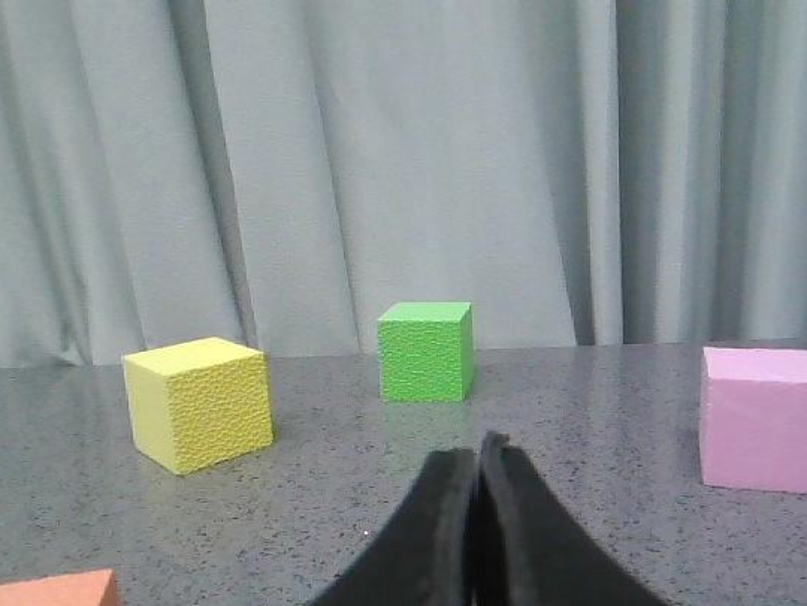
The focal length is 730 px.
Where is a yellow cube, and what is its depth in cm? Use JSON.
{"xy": [199, 403], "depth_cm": 41.9}
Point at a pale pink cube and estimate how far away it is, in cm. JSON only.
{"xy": [770, 403], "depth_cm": 36.7}
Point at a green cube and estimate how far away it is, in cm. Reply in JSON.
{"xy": [425, 337], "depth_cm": 51.4}
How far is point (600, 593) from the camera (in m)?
0.075
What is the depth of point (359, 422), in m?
0.488
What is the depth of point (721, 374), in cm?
37.7
